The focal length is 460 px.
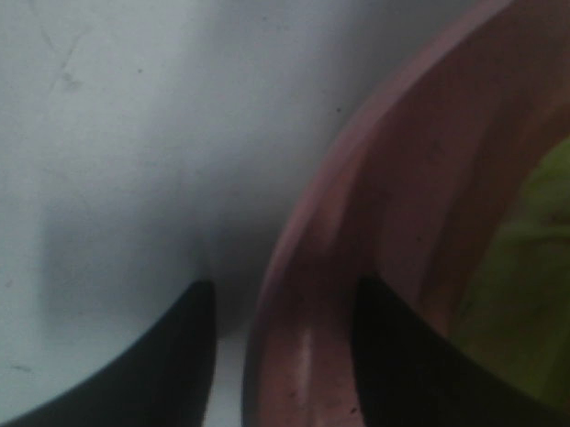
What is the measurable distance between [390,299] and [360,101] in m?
0.046

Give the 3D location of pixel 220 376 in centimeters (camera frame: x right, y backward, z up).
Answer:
(-1.8, -13.0, -4.5)

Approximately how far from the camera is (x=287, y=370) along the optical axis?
118 mm

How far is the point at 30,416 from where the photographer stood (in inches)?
2.52

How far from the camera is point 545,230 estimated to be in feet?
0.341

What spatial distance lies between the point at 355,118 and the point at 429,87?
0.061ft

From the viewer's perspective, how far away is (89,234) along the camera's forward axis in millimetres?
113

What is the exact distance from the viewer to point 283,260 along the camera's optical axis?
11.1 cm

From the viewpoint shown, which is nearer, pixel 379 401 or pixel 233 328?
pixel 379 401

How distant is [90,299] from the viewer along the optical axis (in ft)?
0.390

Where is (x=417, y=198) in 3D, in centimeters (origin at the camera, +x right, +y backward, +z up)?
(3.1, -10.6, 0.4)

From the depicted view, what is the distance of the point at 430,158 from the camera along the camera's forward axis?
4.06 inches

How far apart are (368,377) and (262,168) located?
5.4 centimetres

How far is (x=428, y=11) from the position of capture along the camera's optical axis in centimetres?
10.3

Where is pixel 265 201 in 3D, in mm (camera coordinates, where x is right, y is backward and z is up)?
(-5, -114, 3)

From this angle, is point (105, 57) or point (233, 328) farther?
point (233, 328)

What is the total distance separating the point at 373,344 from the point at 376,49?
66 millimetres

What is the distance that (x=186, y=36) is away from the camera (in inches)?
3.93

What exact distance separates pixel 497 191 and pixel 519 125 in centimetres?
1.6

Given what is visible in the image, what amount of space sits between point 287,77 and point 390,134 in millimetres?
27
